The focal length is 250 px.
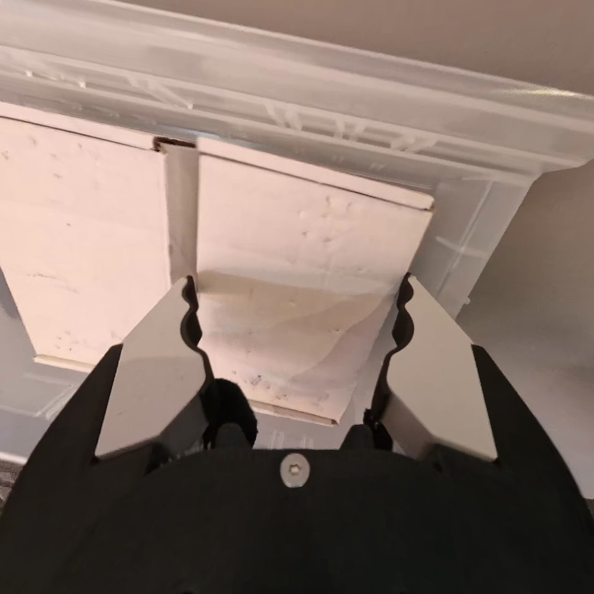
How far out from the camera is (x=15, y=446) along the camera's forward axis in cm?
15.6

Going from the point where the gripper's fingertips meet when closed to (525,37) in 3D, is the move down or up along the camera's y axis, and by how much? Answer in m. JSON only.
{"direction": "up", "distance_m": 0.108}

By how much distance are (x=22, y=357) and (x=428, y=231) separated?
0.332 meters

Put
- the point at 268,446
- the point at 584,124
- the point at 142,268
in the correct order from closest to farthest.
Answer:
1. the point at 584,124
2. the point at 142,268
3. the point at 268,446

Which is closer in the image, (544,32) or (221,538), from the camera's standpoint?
(221,538)

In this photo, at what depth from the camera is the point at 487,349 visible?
0.197 m

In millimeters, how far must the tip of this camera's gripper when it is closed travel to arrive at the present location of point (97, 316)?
126

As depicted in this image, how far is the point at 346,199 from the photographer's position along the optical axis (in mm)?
110

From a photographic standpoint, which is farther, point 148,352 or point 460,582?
point 148,352

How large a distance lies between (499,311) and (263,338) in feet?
0.563

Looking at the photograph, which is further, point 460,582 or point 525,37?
point 525,37

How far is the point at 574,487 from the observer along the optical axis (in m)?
0.050

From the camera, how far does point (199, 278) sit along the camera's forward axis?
13.4cm

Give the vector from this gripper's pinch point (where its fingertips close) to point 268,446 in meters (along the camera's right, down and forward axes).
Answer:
(-0.022, 0.127, 0.034)

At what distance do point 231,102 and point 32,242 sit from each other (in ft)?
0.445

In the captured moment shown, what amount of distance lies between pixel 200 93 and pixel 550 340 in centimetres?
26.6

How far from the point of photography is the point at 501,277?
171 mm

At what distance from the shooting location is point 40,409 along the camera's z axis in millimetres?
178

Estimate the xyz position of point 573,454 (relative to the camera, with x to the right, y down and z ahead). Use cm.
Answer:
(26.1, 14.9, 23.5)

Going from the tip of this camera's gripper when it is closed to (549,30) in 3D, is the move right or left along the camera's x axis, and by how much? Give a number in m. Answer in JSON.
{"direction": "right", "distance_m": 0.119}

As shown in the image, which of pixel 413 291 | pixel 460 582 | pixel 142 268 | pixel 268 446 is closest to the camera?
pixel 460 582

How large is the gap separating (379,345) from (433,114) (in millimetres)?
166

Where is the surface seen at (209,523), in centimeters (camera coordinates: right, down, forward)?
(-1.5, 3.9, 4.2)

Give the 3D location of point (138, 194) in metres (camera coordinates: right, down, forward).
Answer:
(-0.075, -0.049, 0.118)

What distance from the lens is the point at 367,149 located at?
0.111 metres

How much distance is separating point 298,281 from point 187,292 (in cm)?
5.4

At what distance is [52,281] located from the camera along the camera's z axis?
0.478 feet
